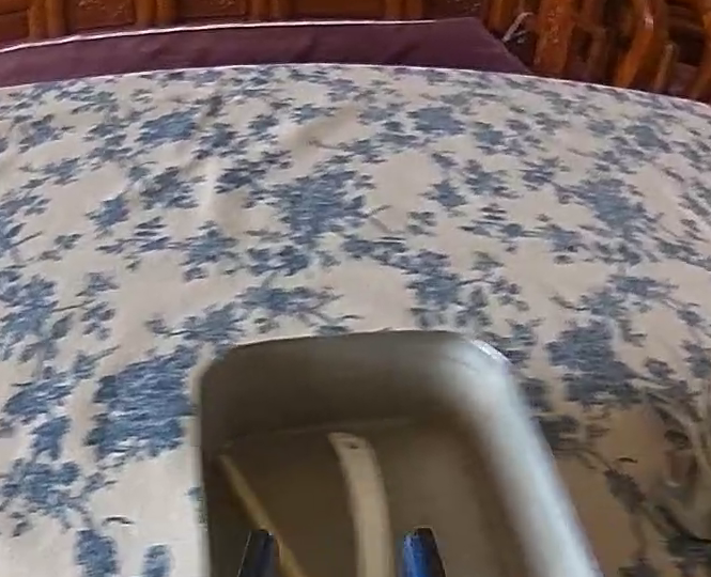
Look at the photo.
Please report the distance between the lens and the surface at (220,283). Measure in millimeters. 367
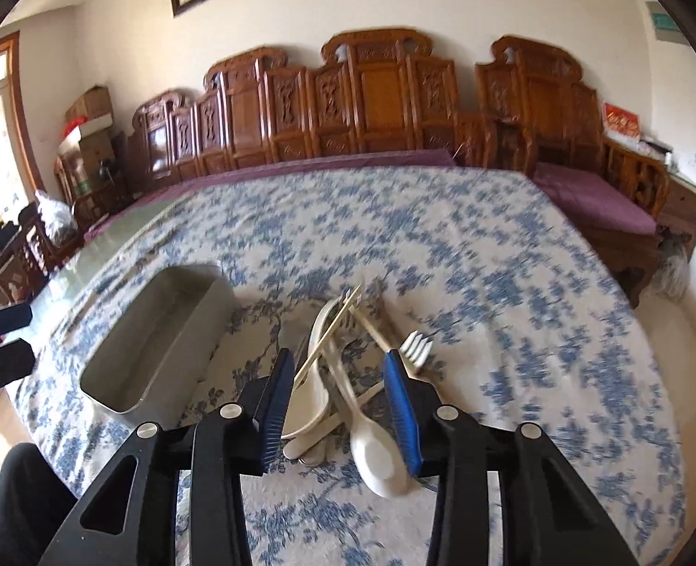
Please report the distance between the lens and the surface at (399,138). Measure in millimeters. 1173
